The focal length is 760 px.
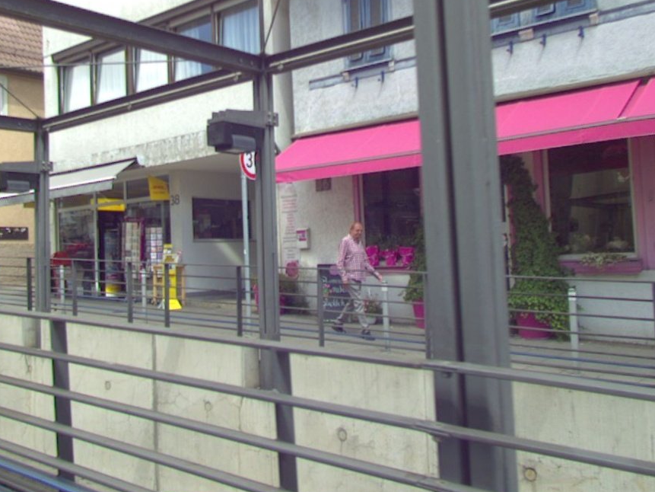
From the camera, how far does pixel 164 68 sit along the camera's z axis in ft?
56.4

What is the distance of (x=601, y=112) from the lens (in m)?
10.0

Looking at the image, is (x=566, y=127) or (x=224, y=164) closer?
(x=566, y=127)

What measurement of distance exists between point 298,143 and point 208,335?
13.3ft

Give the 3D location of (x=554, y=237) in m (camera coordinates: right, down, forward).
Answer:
(3.26, -0.13, 11.49)

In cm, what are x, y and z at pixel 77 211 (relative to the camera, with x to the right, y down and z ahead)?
(-637, -84, 1871)

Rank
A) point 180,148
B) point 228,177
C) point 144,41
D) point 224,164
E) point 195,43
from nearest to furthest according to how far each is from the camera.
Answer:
1. point 144,41
2. point 195,43
3. point 180,148
4. point 224,164
5. point 228,177

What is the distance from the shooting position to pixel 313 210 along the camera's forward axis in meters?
14.2

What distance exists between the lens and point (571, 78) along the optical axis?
11412 mm

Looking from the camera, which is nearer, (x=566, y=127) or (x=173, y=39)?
(x=173, y=39)

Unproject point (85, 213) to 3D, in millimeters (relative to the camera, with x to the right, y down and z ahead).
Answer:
(-6089, -780, 18489)

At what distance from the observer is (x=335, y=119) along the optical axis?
45.4 feet

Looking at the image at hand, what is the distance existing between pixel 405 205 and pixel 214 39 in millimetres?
11086

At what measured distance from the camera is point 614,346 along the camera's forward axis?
10.7m

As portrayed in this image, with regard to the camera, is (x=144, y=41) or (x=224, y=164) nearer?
(x=144, y=41)

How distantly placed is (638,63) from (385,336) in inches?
200

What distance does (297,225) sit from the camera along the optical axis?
14509mm

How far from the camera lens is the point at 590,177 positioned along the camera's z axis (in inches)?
702

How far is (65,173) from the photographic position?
17.1m

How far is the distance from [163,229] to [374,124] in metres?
5.72

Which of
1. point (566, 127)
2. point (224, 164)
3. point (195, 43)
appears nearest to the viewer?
point (195, 43)

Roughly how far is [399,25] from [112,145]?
13.9 meters

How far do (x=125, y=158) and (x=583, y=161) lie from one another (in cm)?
1025
